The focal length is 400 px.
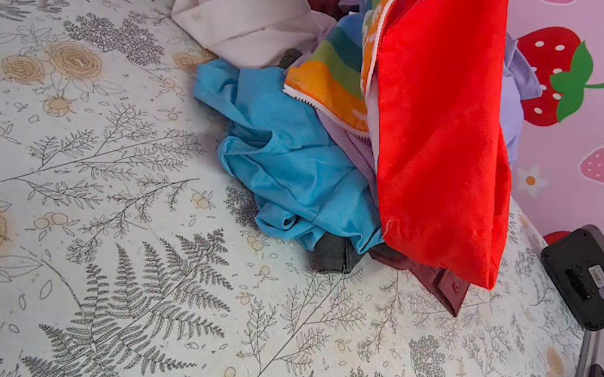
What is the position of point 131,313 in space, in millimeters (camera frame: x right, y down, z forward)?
(-117, 82, 311)

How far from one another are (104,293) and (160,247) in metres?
0.05

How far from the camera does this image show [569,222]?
27.61 inches

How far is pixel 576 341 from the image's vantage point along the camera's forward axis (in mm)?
567

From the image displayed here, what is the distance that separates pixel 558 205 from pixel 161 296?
0.71 m

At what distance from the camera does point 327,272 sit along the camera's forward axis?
1.332 ft

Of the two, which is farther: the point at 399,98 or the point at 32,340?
the point at 399,98

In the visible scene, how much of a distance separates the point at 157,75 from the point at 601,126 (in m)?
0.69

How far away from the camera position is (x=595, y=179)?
64.9cm

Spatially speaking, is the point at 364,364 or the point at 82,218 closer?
the point at 82,218

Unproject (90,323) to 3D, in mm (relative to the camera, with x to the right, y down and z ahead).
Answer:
(-136, 84, 297)

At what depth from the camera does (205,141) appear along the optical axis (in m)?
0.43

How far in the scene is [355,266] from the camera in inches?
16.95

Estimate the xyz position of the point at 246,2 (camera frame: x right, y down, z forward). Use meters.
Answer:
(-0.059, -0.197, 0.468)

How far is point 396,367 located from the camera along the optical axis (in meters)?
0.39

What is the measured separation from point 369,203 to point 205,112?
196 millimetres

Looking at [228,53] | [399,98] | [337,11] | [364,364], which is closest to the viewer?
[399,98]

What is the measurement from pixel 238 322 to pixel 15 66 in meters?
0.27

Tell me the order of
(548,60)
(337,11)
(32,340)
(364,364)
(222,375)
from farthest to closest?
1. (548,60)
2. (337,11)
3. (364,364)
4. (222,375)
5. (32,340)

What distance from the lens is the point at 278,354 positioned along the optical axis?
1.123 feet

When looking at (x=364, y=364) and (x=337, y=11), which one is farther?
(x=337, y=11)

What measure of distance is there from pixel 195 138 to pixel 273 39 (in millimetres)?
144

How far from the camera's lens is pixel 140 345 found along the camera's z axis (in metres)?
0.30
